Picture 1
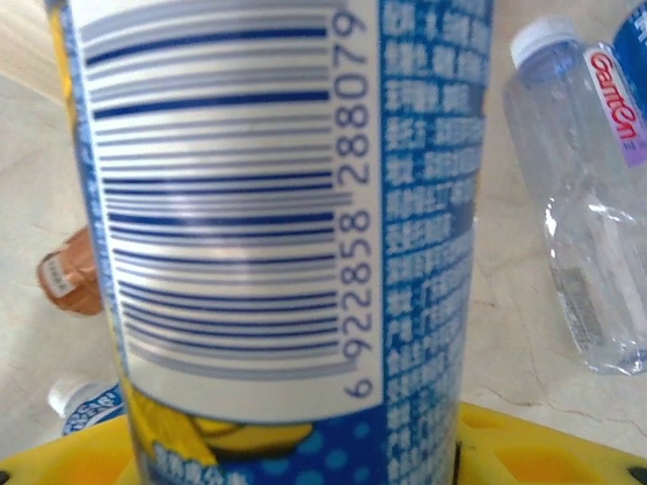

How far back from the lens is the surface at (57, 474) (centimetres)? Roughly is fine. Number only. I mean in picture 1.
6
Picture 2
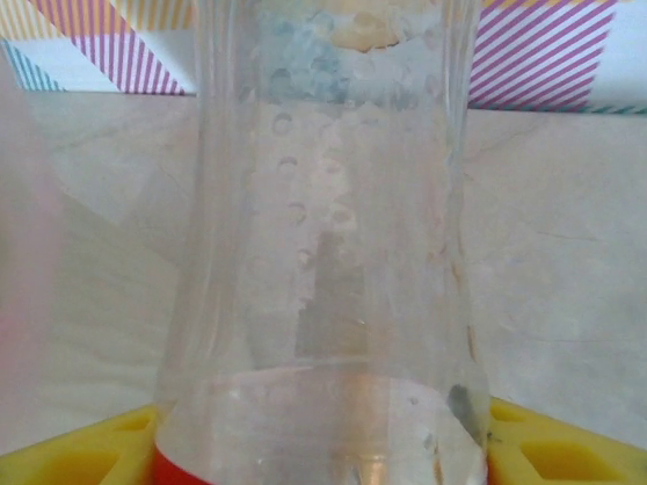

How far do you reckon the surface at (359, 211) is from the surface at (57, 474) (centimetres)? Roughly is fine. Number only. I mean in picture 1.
6
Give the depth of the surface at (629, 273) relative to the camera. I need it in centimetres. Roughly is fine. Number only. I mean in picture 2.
27
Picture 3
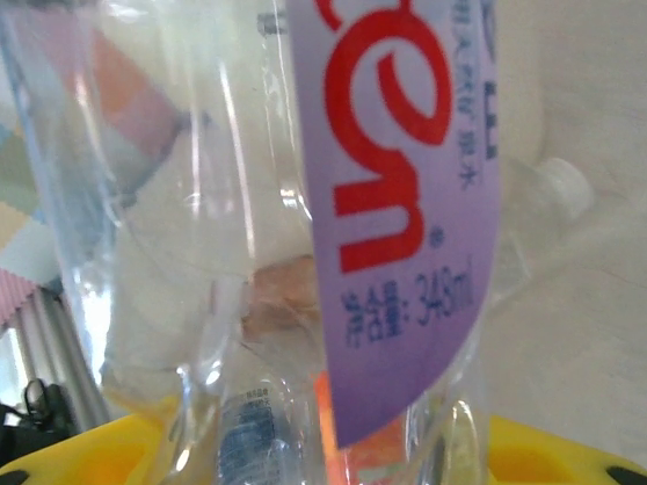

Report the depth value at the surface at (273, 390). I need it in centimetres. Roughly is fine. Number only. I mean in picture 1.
5
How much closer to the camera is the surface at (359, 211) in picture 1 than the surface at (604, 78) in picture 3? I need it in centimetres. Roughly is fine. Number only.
32
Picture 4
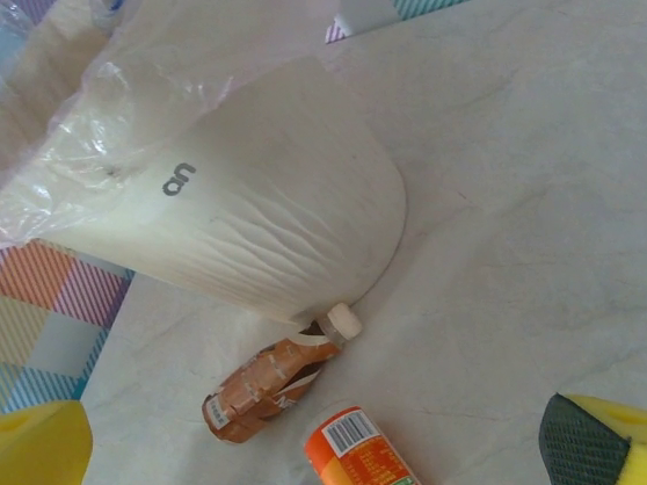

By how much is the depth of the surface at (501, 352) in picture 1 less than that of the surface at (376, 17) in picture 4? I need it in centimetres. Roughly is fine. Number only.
35
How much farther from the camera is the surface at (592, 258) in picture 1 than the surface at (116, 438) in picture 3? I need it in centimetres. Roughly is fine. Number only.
14
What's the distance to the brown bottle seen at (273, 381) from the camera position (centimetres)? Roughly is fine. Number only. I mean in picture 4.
40
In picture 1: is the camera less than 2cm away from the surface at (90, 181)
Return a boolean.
false
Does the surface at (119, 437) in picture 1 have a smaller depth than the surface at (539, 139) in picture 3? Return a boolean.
true
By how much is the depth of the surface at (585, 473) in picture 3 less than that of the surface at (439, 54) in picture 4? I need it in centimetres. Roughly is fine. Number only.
46
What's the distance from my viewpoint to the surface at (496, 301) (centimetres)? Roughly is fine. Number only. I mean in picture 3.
32
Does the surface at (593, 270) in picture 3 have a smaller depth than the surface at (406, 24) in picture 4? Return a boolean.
true
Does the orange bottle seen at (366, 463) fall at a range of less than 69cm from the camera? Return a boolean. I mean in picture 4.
true
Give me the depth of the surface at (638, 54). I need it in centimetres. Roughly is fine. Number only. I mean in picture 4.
38
